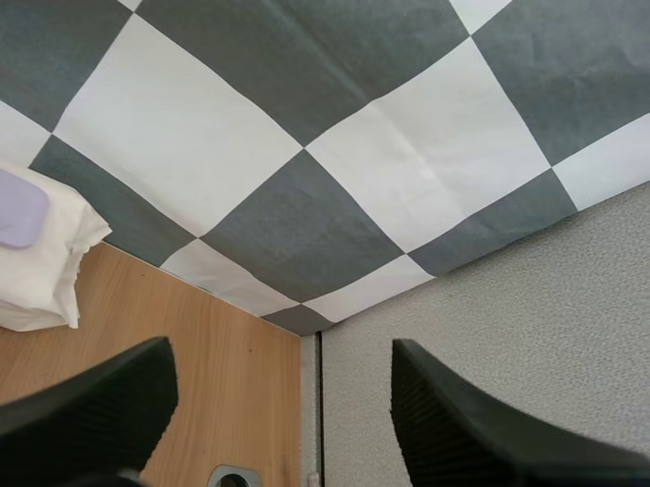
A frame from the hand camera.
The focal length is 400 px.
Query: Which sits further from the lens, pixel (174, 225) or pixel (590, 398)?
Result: pixel (174, 225)
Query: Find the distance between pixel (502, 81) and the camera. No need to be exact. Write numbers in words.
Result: two hundred ninety-three millimetres
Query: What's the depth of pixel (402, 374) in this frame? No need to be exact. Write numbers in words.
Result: one hundred four millimetres
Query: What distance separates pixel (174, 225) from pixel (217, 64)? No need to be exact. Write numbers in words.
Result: one hundred eighty-seven millimetres
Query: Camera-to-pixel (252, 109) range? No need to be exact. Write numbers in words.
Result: three hundred twenty-one millimetres
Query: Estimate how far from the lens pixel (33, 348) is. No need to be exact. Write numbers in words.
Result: three hundred thirty-two millimetres
